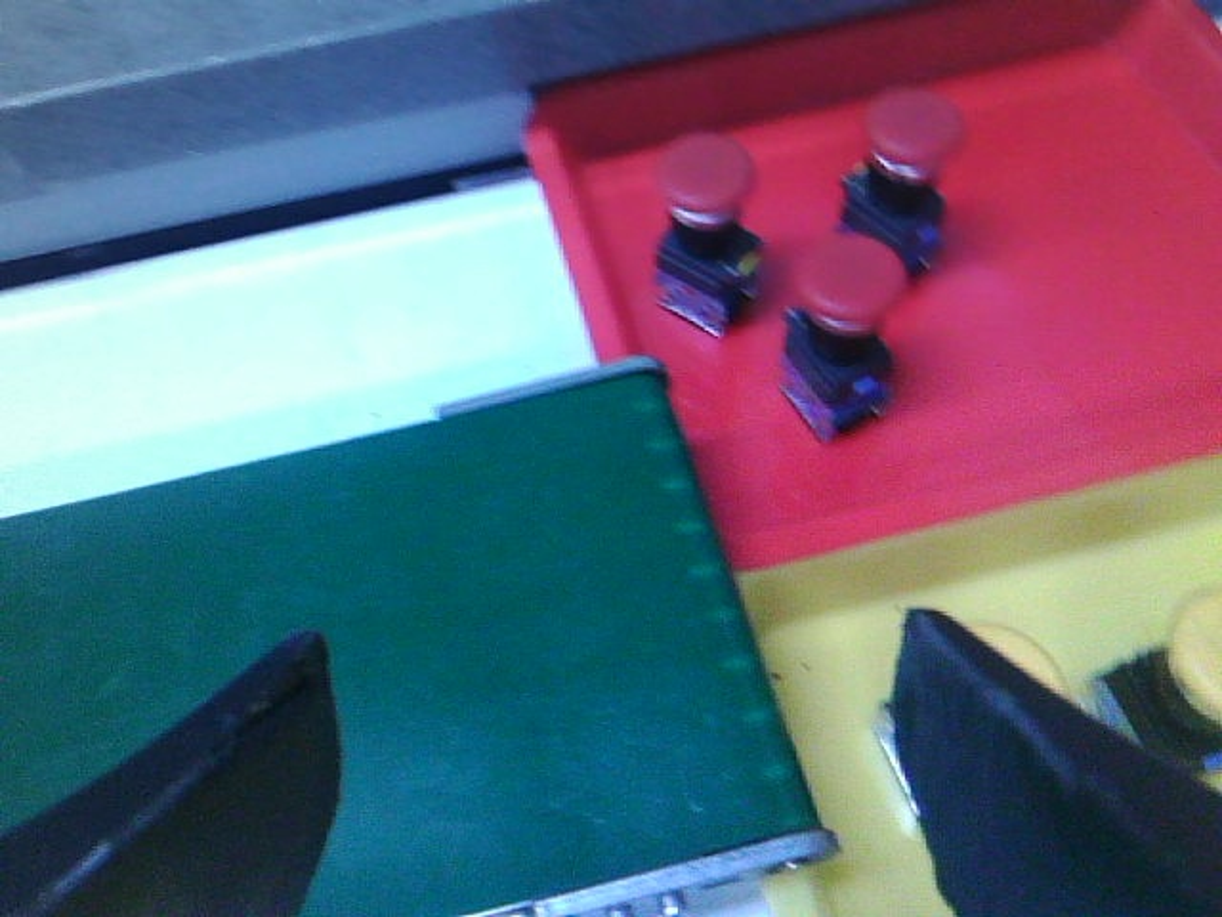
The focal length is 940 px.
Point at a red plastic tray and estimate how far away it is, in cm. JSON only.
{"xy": [1058, 344], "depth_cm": 39.2}
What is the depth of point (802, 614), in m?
0.335
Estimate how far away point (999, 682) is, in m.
0.092
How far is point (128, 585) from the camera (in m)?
0.285
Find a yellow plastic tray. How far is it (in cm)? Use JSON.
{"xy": [1089, 572], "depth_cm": 34.2}
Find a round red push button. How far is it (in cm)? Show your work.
Location: (850, 277)
Opposite edges: (819, 321), (877, 241)
Apparent size = √((877 - 819)² + (321 - 241)²) = 99 px
True size ≈ 3.5 cm
Depth = focal length · true size / apparent size = 940 · 3.5 / 99 = 33.2 cm
